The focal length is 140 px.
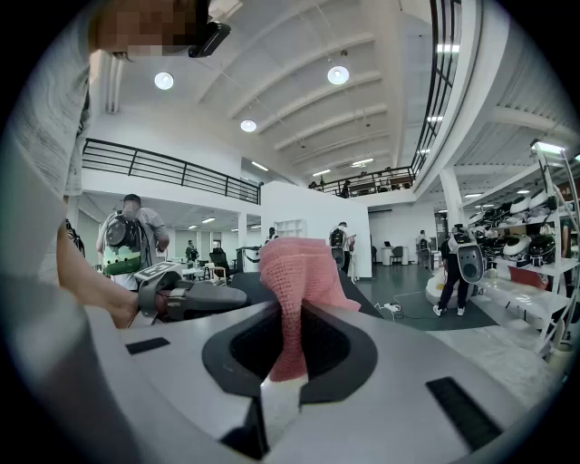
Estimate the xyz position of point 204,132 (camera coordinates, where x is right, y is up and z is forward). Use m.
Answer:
(-2.790, 3.170, 3.327)

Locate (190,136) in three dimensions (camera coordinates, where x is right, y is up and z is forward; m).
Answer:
(-3.055, 2.895, 3.044)

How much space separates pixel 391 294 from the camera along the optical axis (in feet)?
7.25

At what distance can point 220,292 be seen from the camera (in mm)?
156

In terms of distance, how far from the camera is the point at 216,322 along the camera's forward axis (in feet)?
0.20

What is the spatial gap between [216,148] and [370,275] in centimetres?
605.6

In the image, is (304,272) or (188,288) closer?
(304,272)

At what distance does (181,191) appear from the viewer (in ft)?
10.01

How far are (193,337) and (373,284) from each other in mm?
3681

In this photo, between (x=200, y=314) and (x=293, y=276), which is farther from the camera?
(x=200, y=314)

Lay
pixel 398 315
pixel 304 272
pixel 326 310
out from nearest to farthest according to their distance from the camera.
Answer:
pixel 326 310
pixel 304 272
pixel 398 315

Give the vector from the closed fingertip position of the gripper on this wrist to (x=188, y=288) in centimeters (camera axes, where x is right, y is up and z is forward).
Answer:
(-12.9, -2.1, 4.1)

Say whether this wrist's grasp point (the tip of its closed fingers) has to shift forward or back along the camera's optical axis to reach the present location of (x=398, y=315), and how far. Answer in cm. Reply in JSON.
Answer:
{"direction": "forward", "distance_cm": 137.5}

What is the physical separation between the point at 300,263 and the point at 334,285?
0.04 m

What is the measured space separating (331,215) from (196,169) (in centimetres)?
422.3

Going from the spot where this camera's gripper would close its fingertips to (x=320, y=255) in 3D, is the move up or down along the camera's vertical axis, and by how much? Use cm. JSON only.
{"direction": "up", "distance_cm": 3.4}

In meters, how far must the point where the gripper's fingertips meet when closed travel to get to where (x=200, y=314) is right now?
0.11

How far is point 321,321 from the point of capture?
72 mm

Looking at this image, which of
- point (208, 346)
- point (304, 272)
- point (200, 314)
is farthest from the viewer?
point (200, 314)

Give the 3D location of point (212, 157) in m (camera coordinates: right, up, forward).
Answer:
(-2.536, 2.395, 3.671)

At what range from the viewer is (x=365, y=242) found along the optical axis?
3425 millimetres

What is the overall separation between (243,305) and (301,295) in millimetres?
94

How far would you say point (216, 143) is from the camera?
3.68 m

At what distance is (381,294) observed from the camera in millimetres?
2302

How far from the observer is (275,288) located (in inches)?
3.87

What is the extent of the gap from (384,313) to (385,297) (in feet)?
2.00
